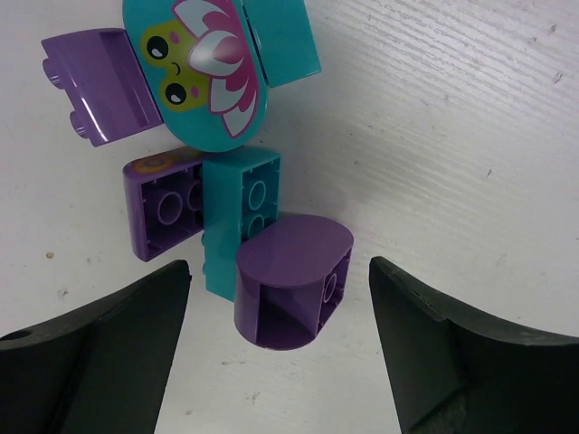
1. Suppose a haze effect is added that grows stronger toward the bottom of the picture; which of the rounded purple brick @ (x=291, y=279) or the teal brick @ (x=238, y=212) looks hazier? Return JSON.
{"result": "the rounded purple brick"}
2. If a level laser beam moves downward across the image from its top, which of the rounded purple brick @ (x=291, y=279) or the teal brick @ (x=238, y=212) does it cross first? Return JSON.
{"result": "the teal brick"}
